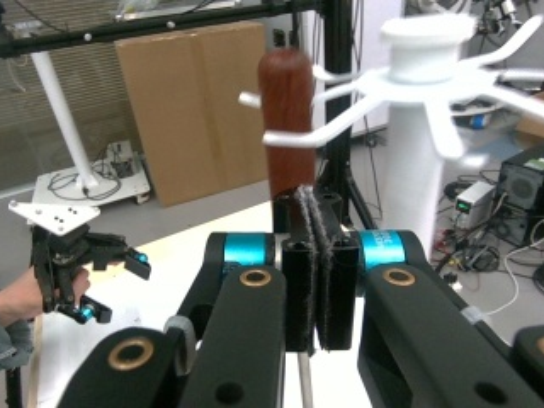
From the lens, the spot at pixel (199,126) is about 2.0 m away.
The distance from the camera to the spot at pixel (143,218) comes out to 2.1 m.
The spot at pixel (226,157) appears at a camera distance of 2.2 m.
